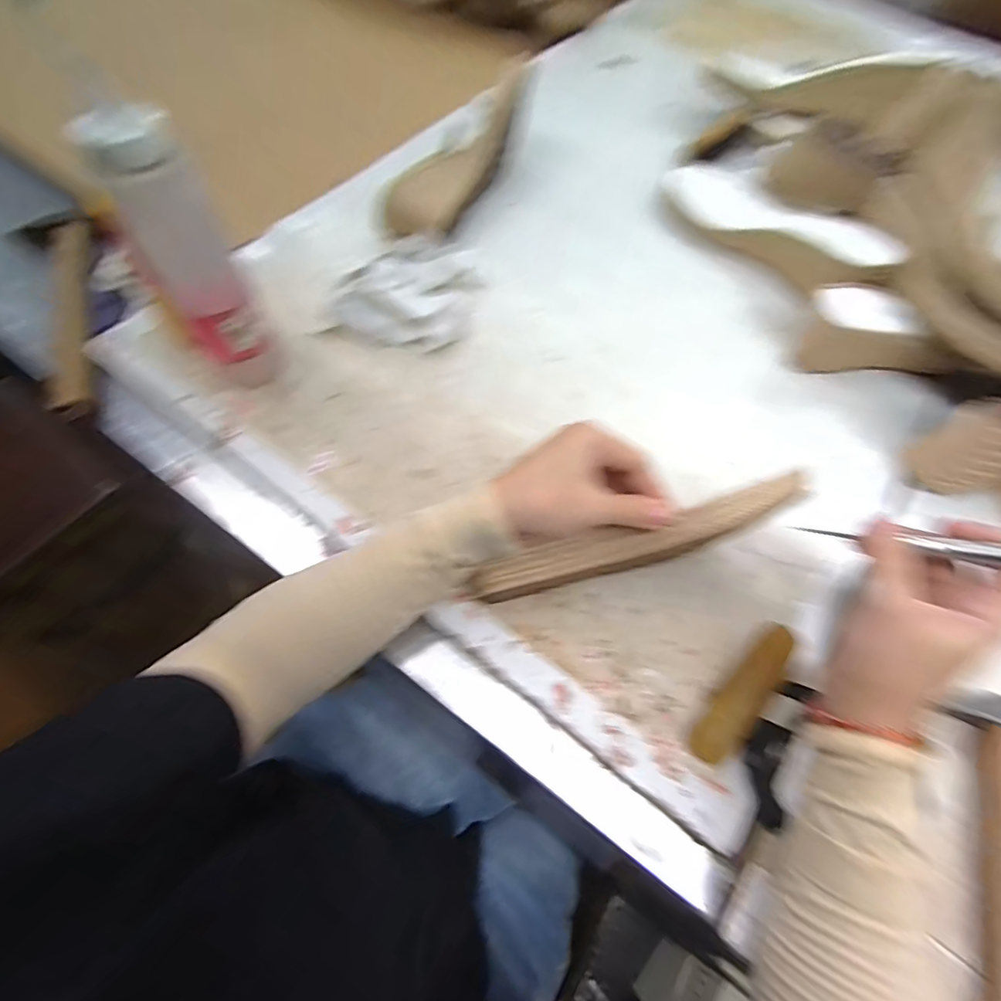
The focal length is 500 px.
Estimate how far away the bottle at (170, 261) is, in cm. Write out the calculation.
Opposite edges: (105, 106), (254, 386)
Physical size ≈ 22.7 cm
Size in pixels = √((254 − 105)² + (386 − 106)²) = 317 px
Distance from the camera = focal length × physical size / size in pixels = 500 × 22.7 / 317 = 35.8 cm
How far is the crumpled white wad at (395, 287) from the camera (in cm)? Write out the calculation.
Opposite edges: (332, 288), (482, 287)
Physical size ≈ 14.3 cm
Size in pixels = √((482 − 332)² + (288 − 287)²) = 150 px
Distance from the camera = focal length × physical size / size in pixels = 500 × 14.3 / 150 = 47.7 cm
